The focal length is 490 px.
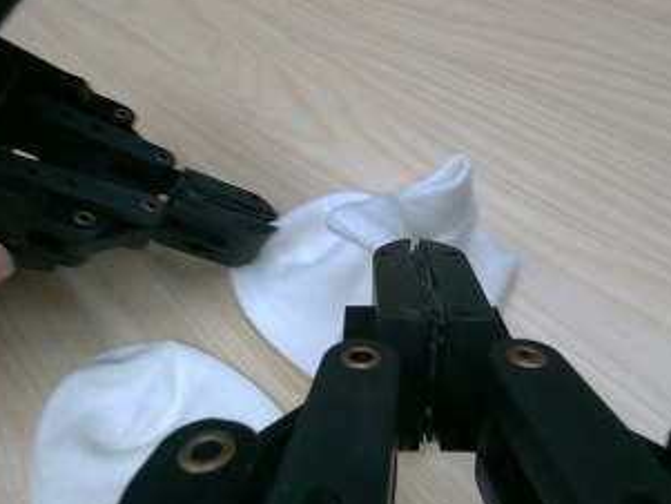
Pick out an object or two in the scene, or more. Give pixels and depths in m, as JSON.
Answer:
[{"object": "smaller sock", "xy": [324, 277], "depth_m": 0.190}]

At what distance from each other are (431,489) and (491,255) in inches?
3.42

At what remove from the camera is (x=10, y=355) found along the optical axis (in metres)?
0.201

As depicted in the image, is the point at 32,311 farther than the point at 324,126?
No

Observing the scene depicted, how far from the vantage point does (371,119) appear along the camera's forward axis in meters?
0.240

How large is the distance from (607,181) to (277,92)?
0.556ft

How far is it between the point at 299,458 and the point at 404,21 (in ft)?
0.916

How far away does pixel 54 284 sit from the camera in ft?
0.712

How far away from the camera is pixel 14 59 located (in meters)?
0.164

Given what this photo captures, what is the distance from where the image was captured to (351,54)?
0.884 ft

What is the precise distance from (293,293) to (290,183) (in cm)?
5.9

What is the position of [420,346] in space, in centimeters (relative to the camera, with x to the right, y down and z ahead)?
(1.3, 1.5, 7.5)

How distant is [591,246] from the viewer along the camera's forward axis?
18.4 centimetres

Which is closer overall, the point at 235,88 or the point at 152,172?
the point at 152,172

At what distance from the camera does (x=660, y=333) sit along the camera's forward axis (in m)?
0.162

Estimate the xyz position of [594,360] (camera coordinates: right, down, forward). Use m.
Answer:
(0.090, 0.038, 0.161)

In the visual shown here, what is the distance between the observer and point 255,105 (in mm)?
259

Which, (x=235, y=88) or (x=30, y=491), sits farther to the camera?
(x=235, y=88)
